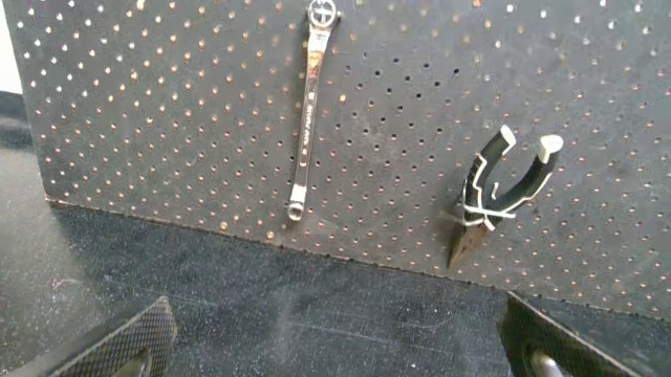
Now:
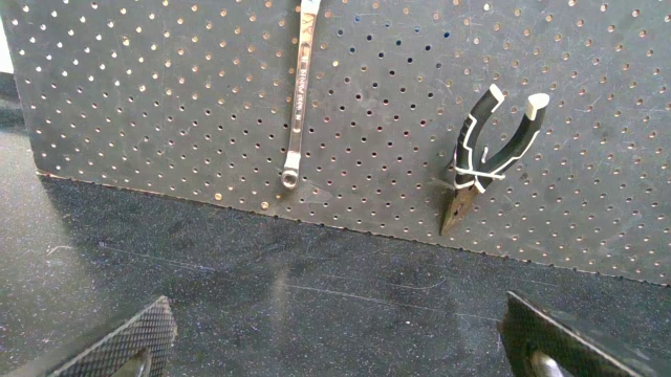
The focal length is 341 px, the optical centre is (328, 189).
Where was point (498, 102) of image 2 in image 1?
[509, 144]
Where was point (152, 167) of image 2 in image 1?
[159, 195]
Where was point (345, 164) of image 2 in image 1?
[351, 197]
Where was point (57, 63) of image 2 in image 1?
[66, 95]
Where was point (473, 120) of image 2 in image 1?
[483, 162]
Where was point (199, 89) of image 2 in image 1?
[206, 121]
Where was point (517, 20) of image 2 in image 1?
[529, 57]
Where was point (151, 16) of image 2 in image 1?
[159, 50]
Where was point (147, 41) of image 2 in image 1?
[154, 74]
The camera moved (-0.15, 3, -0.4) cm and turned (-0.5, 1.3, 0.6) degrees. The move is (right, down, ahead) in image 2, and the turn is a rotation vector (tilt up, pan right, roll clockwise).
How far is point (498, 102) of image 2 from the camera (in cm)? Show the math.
Same point in image 1: (509, 144)
Lens distortion: small
Without the rotation = (509, 144) rotated by (0.5, -1.3, -0.6) degrees = (499, 140)
Disparity in y = 140 - 102 = 38 px
Pixels from centre = 140 - 189 = -49 px
Depth = (focal length * move down - pixels from centre * move ahead) / disparity = (341 * 3 - (-49) * (-0.4)) / 38 = (1023 - 19.6) / 38 = 1003.4 / 38 = 26.4 cm
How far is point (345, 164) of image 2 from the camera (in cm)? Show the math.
Same point in image 1: (351, 197)
Lens distortion: small
Without the rotation = (351, 197) rotated by (0.5, -1.3, -0.6) degrees = (343, 194)
Disparity in y = 194 - 164 = 30 px
Pixels from centre = 194 - 189 = 5 px
Depth = (focal length * move down - pixels from centre * move ahead) / disparity = (341 * 3 - 5 * (-0.4)) / 30 = (1023 - (-2)) / 30 = 1025 / 30 = 34.2 cm
